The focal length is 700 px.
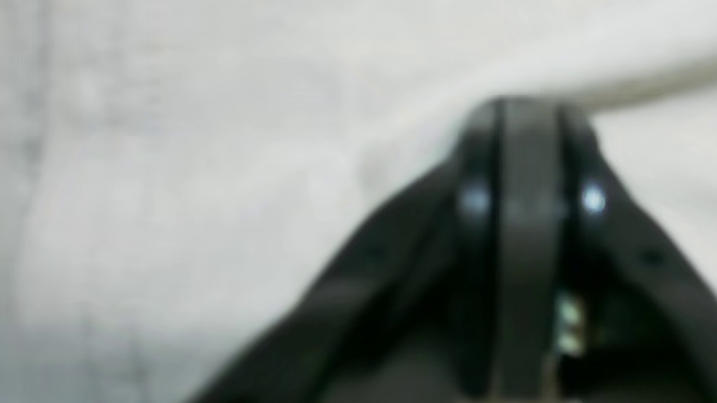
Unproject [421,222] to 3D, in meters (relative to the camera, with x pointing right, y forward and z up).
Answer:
(0.009, 0.095, -0.003)

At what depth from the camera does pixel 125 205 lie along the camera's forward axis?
0.122 metres

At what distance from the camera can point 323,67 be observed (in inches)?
4.63

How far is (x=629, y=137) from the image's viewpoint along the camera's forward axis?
0.381 feet

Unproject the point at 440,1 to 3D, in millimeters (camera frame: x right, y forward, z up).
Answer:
(14, 115, 33)

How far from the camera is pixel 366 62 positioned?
0.385 feet

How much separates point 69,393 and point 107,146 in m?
0.040

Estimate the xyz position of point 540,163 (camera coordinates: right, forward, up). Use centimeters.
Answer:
(2.6, 9.5, 0.5)

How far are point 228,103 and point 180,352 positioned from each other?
41mm

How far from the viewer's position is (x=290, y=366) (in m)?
0.074

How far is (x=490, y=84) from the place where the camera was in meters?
0.116

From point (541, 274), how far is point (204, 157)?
5.9cm

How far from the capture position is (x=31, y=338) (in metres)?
0.123

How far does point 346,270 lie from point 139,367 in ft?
0.169

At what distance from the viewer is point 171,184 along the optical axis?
122mm

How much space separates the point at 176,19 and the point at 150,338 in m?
0.051

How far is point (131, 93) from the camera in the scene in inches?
4.66
